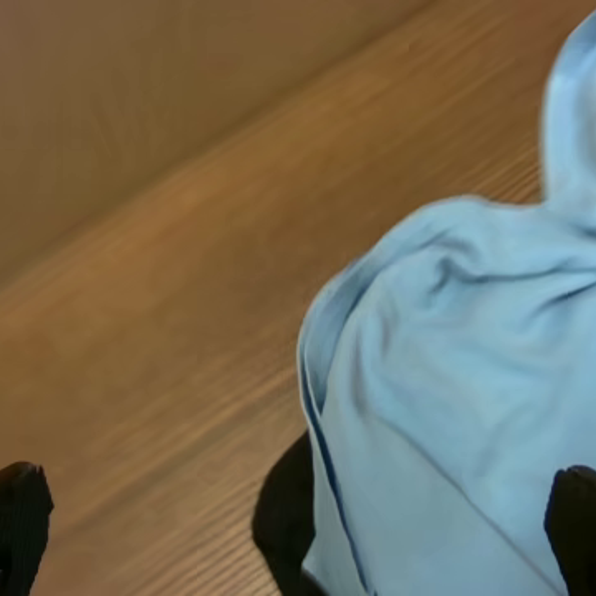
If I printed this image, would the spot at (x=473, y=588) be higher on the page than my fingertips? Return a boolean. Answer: False
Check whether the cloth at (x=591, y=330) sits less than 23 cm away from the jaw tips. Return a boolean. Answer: True
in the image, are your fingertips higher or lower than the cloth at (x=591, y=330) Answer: Lower
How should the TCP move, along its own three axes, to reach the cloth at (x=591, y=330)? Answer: Right by 11.9 cm, down by 3.2 cm, forward by 12.2 cm
